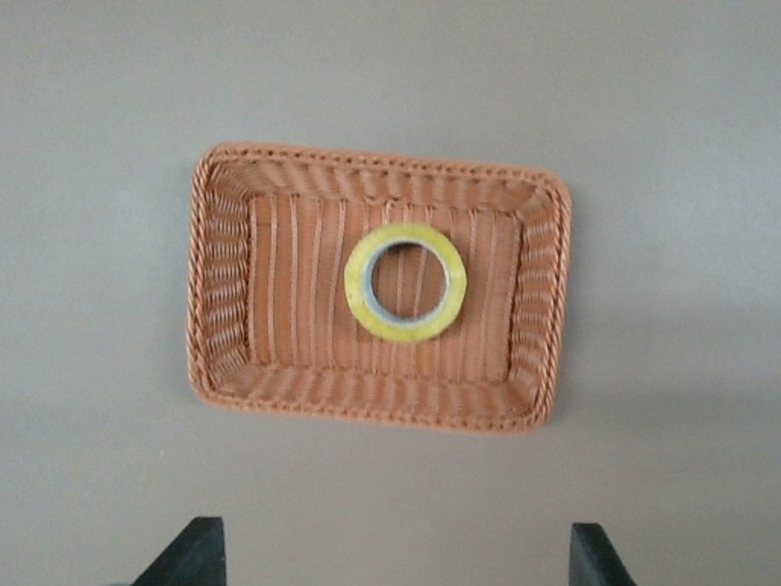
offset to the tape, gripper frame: left: 37mm, up: 35mm, forward: 393mm
